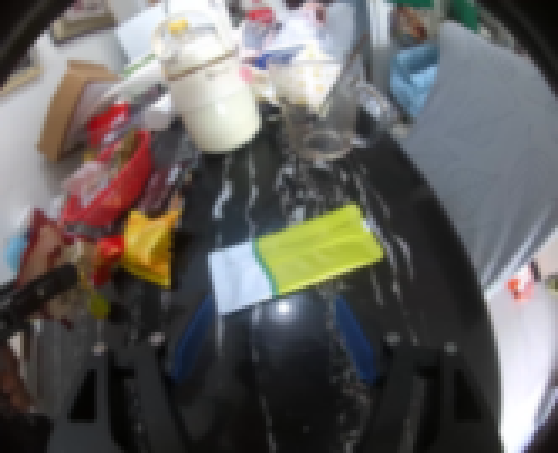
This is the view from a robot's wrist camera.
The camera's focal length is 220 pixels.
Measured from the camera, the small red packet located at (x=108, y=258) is 17.0 cm away.
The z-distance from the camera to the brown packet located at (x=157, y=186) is 21.3 cm.
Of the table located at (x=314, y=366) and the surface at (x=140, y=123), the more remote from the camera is the surface at (x=140, y=123).
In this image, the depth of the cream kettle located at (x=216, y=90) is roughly 17.6 cm.
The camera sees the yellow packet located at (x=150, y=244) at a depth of 16.3 cm.
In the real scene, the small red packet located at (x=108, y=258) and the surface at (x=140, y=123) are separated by 36.6 cm, point to point.
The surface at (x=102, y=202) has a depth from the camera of 19.2 cm.
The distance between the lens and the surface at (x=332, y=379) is 11.1 cm.
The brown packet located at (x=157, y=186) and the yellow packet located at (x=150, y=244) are 8.4 cm apart.
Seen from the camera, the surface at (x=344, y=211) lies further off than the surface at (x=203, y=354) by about 3.0 cm.
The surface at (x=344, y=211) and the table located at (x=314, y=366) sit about 11.8 cm from each other.
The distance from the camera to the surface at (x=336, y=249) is 15.0 cm.
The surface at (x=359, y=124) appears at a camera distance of 24.2 cm.
